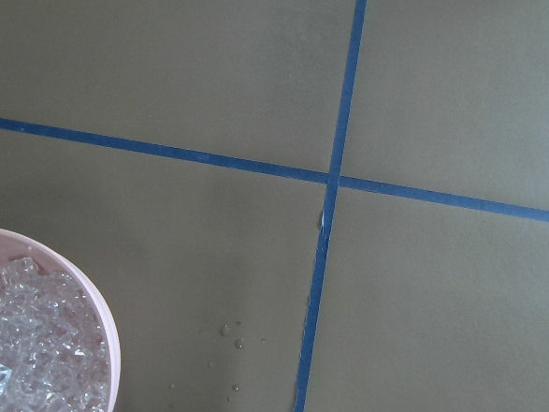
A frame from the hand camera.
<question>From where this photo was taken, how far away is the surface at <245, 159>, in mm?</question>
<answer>From the viewpoint of this photo, the surface at <245, 159> is 400 millimetres away.</answer>
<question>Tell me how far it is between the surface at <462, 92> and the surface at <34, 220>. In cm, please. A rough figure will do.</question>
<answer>A string stretched from the surface at <462, 92> to the surface at <34, 220> would measure 42 centimetres.</answer>
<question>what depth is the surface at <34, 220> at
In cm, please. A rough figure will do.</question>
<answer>The depth of the surface at <34, 220> is 39 centimetres.</answer>
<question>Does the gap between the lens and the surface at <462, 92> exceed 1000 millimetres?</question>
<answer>no</answer>
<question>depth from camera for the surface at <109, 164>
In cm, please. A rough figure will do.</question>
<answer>The range from the camera to the surface at <109, 164> is 40 centimetres.</answer>
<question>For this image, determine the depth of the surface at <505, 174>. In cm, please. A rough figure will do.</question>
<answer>The surface at <505, 174> has a depth from the camera of 40 centimetres.</answer>
